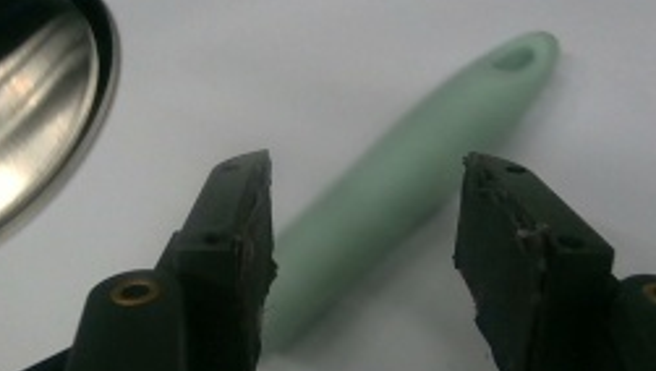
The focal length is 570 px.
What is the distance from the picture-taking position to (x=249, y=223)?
8.4cm

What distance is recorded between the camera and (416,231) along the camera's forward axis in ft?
0.536

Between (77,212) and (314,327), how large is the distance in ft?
0.295

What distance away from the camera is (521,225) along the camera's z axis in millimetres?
81

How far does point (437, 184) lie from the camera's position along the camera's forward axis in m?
0.163

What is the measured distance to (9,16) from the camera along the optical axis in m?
0.226

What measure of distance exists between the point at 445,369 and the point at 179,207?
0.307 ft

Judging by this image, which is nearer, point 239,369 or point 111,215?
point 239,369

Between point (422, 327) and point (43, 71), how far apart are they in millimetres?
167

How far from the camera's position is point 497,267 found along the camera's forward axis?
8.6 cm

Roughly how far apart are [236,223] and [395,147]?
0.094 meters

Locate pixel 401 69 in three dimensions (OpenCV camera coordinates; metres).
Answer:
(0.024, -0.039, 0.189)

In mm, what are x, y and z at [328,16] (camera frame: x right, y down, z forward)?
(0, -61, 205)

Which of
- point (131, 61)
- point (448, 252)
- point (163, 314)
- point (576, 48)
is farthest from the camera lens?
point (131, 61)

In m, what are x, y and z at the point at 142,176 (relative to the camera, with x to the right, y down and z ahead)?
(-0.062, -0.003, 0.188)

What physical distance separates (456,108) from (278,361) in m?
0.088

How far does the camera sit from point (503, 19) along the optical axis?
0.627 feet

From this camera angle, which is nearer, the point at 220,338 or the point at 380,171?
the point at 220,338

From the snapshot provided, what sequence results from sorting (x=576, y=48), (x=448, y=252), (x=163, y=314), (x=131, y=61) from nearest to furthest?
(x=163, y=314) → (x=448, y=252) → (x=576, y=48) → (x=131, y=61)

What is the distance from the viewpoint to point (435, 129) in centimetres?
16.6

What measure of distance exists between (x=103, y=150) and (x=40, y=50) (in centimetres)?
5.7

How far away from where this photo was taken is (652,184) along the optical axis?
0.158 m
